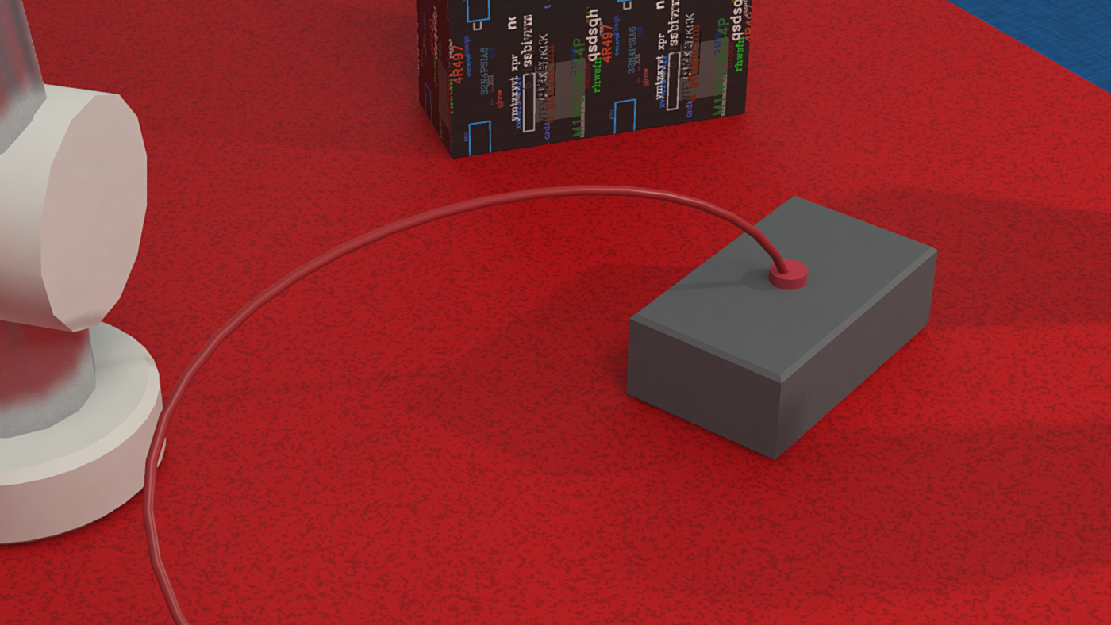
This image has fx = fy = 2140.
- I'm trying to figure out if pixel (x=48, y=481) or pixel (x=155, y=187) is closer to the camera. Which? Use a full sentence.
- The nearer to the camera, of pixel (x=48, y=481) and pixel (x=155, y=187), is pixel (x=48, y=481).
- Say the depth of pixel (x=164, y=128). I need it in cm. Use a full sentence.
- Looking through the camera, pixel (x=164, y=128) is about 107.1 centimetres away.
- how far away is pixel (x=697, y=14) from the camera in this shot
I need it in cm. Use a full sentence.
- Pixel (x=697, y=14) has a depth from the camera of 104.7 centimetres.
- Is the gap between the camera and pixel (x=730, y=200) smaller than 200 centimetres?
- yes
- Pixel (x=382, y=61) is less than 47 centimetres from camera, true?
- no
